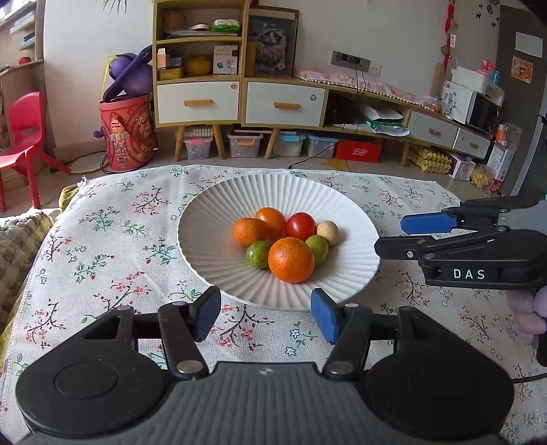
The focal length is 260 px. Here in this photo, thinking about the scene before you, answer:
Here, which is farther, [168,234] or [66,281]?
[168,234]

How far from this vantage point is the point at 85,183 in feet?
1.148

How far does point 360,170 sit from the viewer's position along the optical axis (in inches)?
49.30

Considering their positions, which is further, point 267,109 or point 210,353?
point 267,109

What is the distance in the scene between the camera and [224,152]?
118.8cm

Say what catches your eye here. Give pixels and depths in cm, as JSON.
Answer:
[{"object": "white ribbed plate", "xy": [218, 219], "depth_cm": 28.3}, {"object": "red bin", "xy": [126, 134], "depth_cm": 96.7}, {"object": "floral tablecloth", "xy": [102, 239], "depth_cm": 26.3}, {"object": "beige round fruit", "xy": [328, 232], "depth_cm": 26.3}, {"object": "red tomato", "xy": [300, 226], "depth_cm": 27.0}, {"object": "cabinet", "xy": [240, 85], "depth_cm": 95.0}]

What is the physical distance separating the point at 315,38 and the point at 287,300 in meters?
1.407

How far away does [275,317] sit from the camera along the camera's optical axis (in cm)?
22.0

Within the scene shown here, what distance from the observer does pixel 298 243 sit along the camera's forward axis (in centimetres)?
22.1

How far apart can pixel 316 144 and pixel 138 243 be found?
3.837 feet

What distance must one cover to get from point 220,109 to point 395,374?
1.141 m

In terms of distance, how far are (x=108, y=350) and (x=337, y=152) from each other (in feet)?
4.556

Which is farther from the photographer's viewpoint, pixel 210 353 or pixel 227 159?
pixel 227 159

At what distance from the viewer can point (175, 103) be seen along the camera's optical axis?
940 mm

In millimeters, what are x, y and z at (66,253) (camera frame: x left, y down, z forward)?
(237, 22, 234)

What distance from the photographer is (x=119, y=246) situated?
26.1 centimetres

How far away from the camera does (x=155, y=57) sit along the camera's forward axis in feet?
2.587

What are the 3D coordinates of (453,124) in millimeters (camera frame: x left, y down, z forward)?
(-1201, -705, 1194)
